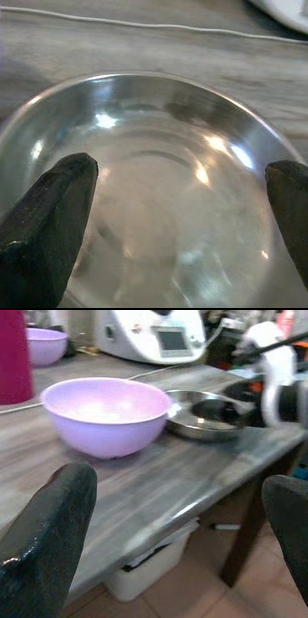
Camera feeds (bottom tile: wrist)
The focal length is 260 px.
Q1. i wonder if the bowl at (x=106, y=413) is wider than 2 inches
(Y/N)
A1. Y.

